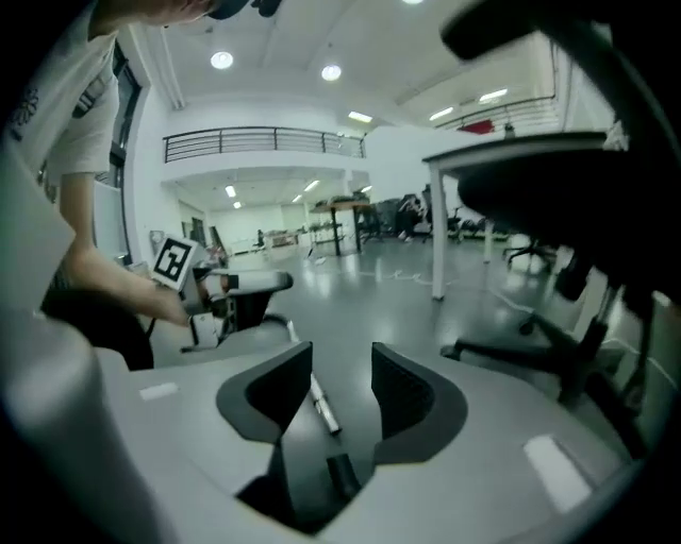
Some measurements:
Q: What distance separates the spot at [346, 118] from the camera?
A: 5.39 m
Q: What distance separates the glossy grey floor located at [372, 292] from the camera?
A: 0.98 m
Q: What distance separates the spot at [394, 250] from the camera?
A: 2.31 m
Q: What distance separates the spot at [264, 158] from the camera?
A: 3.49 m
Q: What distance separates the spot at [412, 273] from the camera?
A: 1.22 m
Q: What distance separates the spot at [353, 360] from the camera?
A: 0.48 m
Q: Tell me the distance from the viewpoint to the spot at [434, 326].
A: 0.57 m
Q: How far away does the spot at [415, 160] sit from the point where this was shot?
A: 3.36 m
